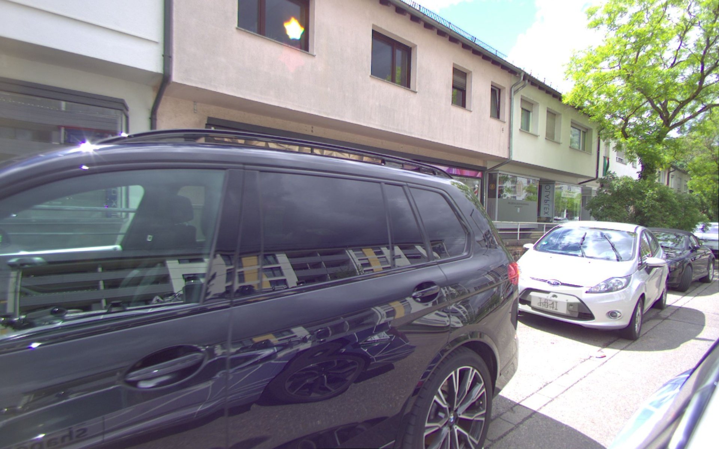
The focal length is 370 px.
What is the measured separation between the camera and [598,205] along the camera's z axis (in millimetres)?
14866

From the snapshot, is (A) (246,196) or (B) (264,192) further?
(B) (264,192)

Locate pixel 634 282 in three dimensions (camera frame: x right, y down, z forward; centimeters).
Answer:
(354, 76, 470)

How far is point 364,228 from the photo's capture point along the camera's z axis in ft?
7.15

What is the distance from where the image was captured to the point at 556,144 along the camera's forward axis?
55.1 ft

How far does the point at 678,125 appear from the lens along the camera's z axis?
17.6 m

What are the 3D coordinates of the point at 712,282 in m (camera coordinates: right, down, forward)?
(8.99, 1.51, 9.34)

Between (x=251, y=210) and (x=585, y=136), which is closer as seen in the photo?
(x=251, y=210)

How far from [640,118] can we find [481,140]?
27.9ft

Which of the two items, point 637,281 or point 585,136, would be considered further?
point 585,136

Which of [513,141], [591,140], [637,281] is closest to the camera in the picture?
[637,281]

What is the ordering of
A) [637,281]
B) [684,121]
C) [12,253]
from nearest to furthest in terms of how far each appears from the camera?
1. [12,253]
2. [637,281]
3. [684,121]

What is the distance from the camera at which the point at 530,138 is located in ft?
49.7

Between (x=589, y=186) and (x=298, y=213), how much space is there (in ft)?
82.8

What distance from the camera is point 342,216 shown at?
176 centimetres

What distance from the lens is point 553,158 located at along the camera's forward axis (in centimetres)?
1666

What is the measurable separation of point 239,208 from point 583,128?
2256cm

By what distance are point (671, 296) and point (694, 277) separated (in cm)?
177

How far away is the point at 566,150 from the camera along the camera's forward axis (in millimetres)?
17519

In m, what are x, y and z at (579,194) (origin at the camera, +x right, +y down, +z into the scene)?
(12.46, -1.40, 20.62)

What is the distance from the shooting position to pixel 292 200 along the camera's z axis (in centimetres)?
161

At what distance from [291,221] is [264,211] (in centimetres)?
14

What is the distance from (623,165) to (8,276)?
28921mm
